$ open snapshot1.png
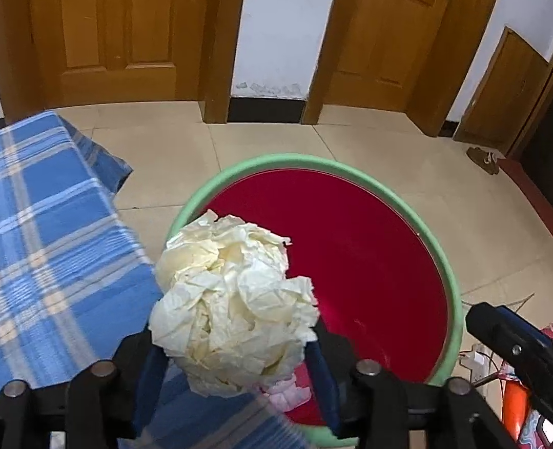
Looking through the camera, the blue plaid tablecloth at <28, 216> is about 177 mm away.
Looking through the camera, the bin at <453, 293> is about 228 mm away.
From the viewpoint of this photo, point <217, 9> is 959 mm away.
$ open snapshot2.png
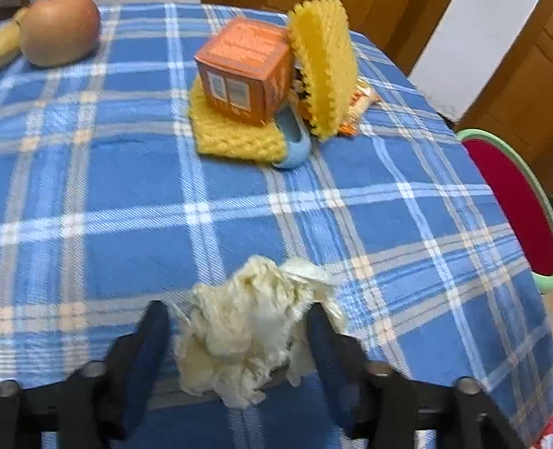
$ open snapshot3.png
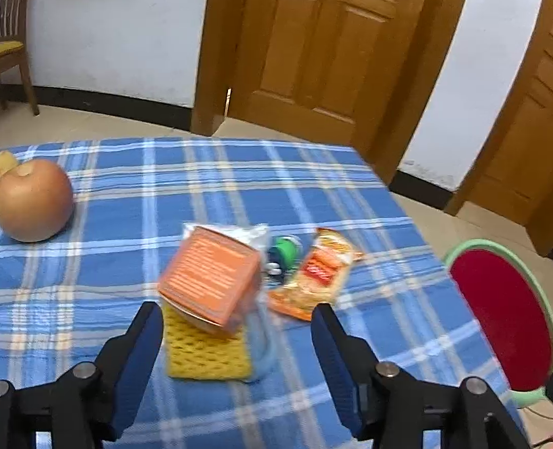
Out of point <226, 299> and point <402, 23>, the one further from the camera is point <402, 23>.
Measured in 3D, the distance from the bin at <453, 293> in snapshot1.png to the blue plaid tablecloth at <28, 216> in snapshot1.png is 336 mm.
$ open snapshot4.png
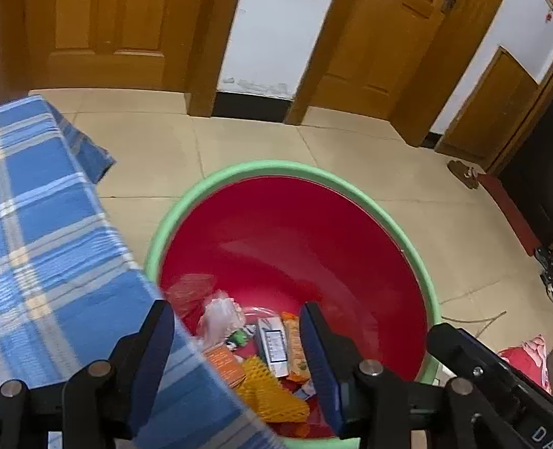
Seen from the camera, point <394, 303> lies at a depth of 290 mm.
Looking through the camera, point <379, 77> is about 1633 mm away.
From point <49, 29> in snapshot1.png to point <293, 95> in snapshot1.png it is 1141 mm.
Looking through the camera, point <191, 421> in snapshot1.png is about 126 mm away.
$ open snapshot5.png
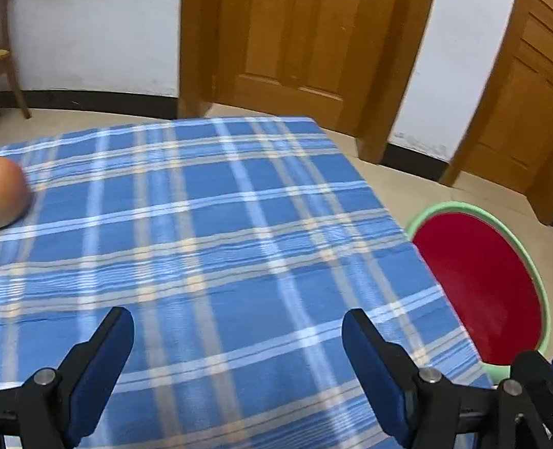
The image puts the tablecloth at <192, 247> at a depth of 252 mm.
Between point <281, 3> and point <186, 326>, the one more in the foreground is point <186, 326>.
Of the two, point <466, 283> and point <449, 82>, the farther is point <449, 82>.
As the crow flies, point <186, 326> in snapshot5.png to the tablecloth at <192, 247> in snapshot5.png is 72 mm.
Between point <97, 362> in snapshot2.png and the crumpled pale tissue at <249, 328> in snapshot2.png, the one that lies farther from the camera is the crumpled pale tissue at <249, 328> in snapshot2.png.
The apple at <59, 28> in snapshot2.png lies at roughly 159 mm from the camera.
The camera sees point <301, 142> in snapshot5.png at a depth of 400 mm.
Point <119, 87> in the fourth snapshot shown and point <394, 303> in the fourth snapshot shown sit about 1443 mm from each other.
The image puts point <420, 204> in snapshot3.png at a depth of 1467 mm.
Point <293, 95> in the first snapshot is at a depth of 1321 mm.
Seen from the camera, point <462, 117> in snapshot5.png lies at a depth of 1199 mm.
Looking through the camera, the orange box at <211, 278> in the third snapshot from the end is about 165 mm away.
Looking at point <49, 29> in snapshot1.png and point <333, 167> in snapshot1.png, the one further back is point <49, 29> in snapshot1.png.
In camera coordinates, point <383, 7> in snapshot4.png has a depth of 1268 mm.
